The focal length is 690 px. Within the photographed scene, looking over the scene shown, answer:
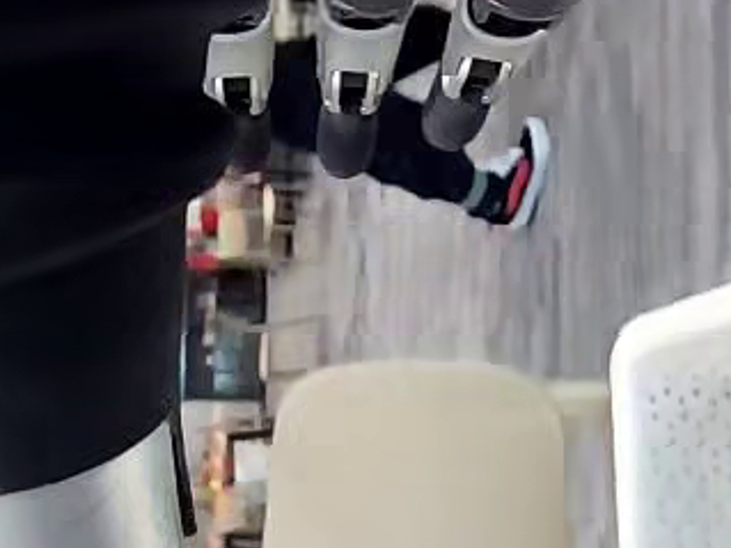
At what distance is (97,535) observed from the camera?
65mm

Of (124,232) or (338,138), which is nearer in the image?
(124,232)

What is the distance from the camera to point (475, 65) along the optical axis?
161 millimetres

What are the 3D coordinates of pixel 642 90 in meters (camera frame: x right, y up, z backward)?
(0.432, 0.289, -1.213)

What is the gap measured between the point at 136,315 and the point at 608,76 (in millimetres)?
1355

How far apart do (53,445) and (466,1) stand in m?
0.115

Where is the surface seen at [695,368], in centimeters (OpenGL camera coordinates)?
(17.2, -5.1, -39.6)

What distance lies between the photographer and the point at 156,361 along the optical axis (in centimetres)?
6.7

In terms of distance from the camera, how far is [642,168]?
1.210 metres

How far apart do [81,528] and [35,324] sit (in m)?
0.023

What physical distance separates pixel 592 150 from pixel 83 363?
1.364 m

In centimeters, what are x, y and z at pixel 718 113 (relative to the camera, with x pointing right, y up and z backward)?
(48.0, 21.8, -106.7)

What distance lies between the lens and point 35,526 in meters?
0.061

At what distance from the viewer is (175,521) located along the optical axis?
78 millimetres

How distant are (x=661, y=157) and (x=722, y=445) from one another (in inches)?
33.74

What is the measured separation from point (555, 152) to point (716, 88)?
40.4 centimetres

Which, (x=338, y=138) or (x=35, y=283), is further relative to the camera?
(x=338, y=138)

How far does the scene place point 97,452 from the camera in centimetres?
6.3

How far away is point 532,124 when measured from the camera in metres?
1.544

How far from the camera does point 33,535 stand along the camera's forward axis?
61mm
